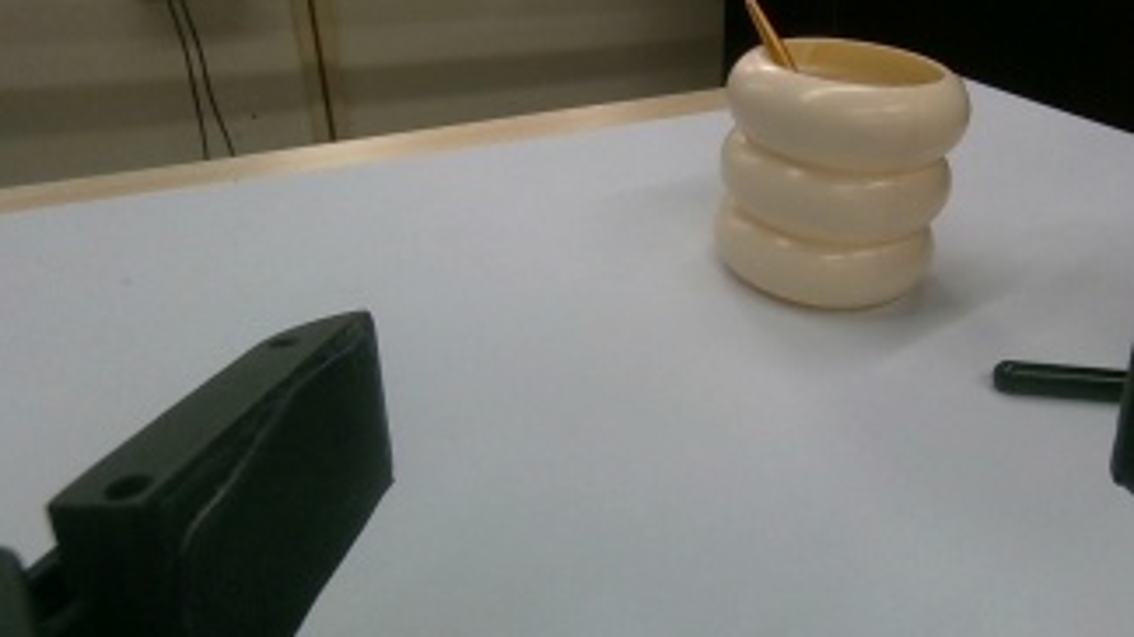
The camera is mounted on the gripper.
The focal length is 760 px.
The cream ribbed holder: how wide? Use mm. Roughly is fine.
approx. 98 mm
